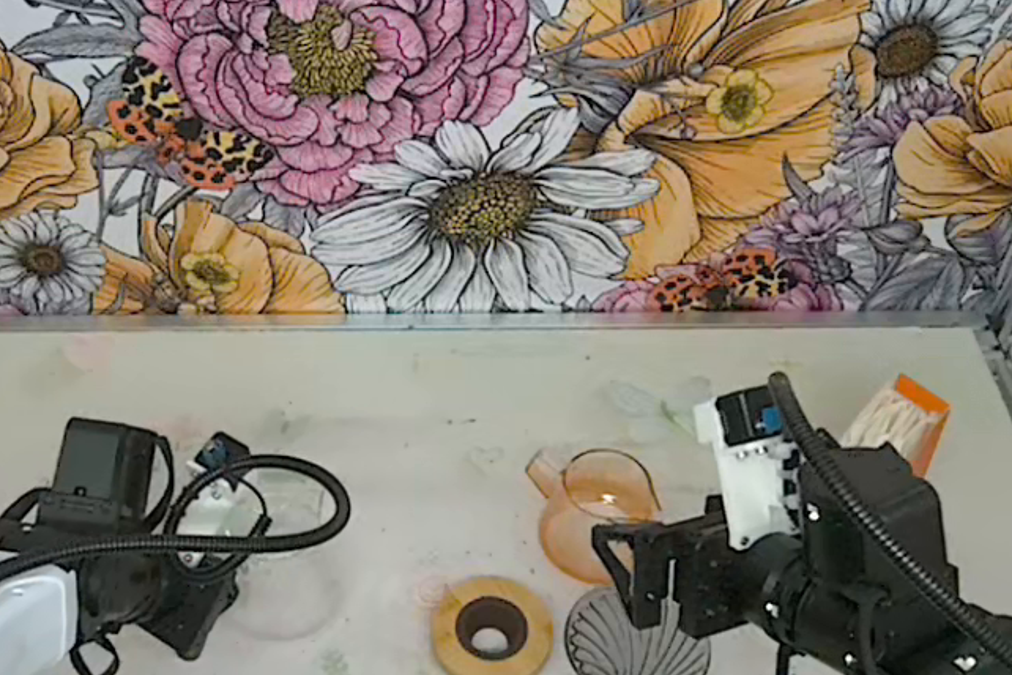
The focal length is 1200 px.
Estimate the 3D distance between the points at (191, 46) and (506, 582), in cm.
53.6
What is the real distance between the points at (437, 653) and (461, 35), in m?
0.526
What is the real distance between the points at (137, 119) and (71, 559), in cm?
56.6
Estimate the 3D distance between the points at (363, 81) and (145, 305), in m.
0.364
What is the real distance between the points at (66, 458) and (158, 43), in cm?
45.6
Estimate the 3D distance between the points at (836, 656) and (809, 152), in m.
0.638
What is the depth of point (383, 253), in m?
1.212
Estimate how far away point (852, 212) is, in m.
1.185
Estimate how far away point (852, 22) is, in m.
1.027
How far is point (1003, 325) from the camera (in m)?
1.263
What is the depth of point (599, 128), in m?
1.104
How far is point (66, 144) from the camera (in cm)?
111.3
